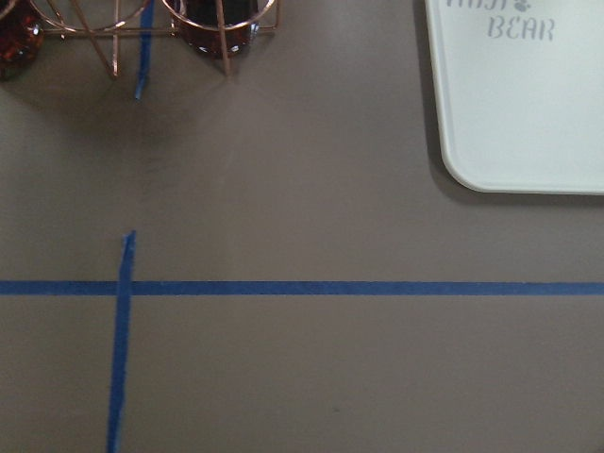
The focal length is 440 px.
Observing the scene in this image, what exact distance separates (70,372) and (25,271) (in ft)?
0.252

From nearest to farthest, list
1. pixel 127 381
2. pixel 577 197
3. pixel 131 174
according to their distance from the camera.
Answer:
pixel 127 381 → pixel 131 174 → pixel 577 197

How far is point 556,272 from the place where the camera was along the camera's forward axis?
334 millimetres

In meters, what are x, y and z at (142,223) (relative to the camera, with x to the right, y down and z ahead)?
(-0.115, -0.004, 0.318)

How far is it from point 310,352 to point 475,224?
0.159 m

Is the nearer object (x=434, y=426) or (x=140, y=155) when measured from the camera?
(x=434, y=426)

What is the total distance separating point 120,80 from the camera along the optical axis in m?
0.343

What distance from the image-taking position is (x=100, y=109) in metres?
0.336

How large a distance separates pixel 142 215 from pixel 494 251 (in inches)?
10.43

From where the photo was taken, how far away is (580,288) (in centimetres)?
33.3

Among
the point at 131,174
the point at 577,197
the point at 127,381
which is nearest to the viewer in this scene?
the point at 127,381

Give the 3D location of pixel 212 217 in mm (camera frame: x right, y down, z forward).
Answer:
(-66, -9, 323)

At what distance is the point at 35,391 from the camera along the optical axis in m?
0.286

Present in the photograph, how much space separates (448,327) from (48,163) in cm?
31.6

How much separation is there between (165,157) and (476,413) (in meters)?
0.290

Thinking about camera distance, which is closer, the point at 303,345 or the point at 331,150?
the point at 303,345

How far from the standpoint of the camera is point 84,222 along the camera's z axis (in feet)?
1.033

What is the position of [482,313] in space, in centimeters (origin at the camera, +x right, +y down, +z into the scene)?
(13.2, 6.2, 32.2)

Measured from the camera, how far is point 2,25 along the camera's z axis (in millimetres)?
290

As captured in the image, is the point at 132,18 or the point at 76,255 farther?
the point at 132,18

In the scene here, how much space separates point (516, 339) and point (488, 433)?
69mm

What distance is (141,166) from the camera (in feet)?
1.076

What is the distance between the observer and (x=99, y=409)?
286mm
